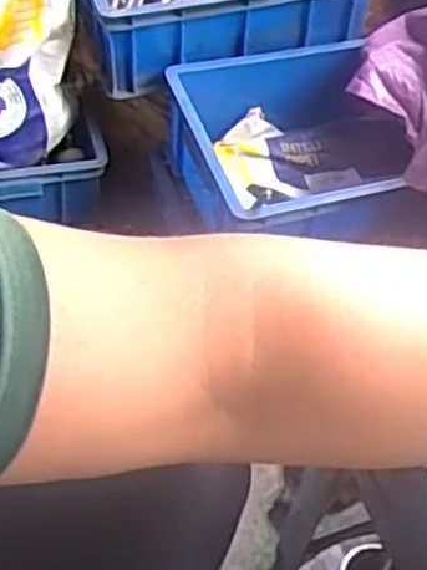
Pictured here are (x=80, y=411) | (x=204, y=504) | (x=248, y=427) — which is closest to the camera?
(x=80, y=411)

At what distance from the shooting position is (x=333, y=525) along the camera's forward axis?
40.58 inches

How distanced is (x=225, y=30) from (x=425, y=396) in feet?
2.960

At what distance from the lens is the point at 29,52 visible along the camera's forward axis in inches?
43.24

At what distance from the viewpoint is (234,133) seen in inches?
47.23

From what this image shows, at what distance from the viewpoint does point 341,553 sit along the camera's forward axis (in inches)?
38.84

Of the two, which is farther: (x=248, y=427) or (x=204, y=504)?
(x=204, y=504)

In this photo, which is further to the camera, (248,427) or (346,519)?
(346,519)

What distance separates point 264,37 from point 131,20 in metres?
0.187

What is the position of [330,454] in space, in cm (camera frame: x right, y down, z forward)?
(4.8, 6.9, 35.6)

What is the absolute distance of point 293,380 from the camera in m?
0.326

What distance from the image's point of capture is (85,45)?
1135mm

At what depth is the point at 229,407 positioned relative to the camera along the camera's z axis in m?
0.332

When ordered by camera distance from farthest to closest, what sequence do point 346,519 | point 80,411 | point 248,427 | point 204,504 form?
point 346,519, point 204,504, point 248,427, point 80,411

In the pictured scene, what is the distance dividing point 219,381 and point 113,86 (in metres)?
0.915

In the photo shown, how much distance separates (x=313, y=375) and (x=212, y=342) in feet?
0.135

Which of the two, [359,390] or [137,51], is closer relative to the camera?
[359,390]

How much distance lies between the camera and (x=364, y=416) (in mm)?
338

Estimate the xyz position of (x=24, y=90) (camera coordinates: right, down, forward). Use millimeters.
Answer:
(-253, -260, 1119)

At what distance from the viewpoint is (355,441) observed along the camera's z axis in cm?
34.8

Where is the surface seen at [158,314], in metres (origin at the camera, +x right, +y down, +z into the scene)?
(-0.020, 0.010, 0.314)

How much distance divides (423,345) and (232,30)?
2.955ft

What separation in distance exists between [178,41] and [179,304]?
90.0 centimetres
